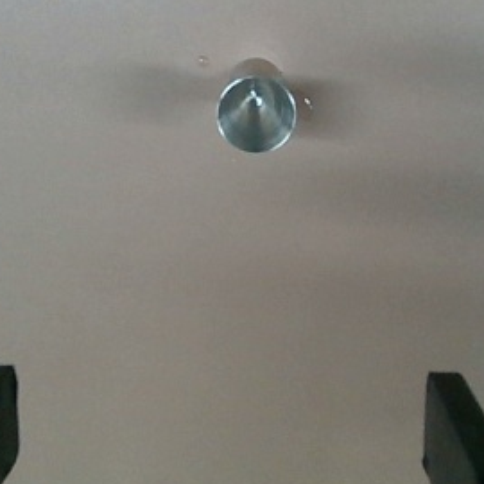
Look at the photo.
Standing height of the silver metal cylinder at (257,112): 113 millimeters
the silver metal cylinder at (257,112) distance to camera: 430 millimeters
